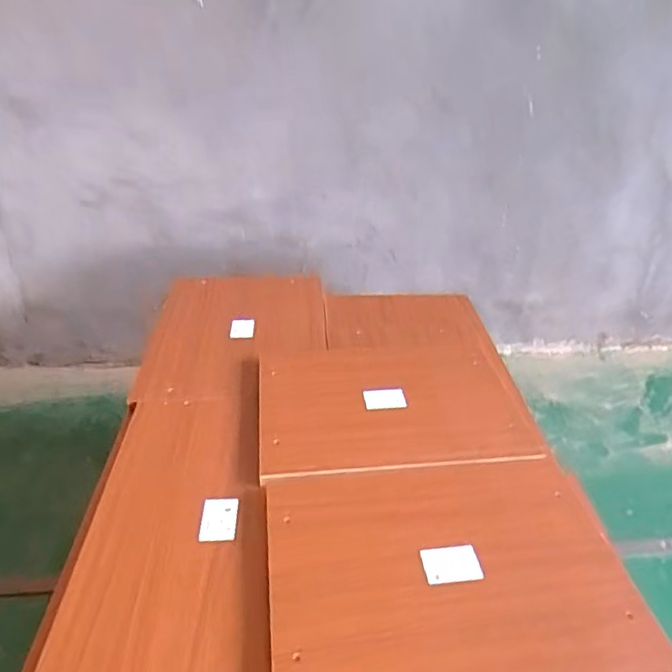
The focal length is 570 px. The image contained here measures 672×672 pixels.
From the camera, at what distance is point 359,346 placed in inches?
40.26

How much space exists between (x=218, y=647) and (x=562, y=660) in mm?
336

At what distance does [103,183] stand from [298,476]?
3.818ft

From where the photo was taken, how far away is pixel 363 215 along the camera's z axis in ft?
5.597

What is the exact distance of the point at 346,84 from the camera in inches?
59.03

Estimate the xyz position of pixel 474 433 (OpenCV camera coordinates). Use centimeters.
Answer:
(20.0, 13.9, 82.5)

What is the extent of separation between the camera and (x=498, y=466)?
776 mm

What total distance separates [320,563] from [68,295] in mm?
1341

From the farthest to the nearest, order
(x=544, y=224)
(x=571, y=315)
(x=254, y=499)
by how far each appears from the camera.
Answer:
1. (x=571, y=315)
2. (x=544, y=224)
3. (x=254, y=499)

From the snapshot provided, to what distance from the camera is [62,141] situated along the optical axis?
1.511 meters

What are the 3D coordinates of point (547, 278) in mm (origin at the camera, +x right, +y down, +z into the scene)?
(696, -190, 1870)

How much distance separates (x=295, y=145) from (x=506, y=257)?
29.84 inches

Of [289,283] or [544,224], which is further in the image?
[544,224]

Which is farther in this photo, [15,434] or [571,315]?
[571,315]

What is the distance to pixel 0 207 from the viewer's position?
158.7 centimetres

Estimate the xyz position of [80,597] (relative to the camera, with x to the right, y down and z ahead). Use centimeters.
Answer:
(-27.0, 27.7, 62.3)

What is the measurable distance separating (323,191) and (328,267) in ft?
0.819

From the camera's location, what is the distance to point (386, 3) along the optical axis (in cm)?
146.9

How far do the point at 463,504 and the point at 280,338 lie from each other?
1.524 ft

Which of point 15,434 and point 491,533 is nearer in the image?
point 491,533

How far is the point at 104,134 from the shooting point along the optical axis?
1.505 metres

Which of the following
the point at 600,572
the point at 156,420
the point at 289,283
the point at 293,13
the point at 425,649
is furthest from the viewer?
the point at 293,13

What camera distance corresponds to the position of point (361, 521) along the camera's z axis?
0.694 m
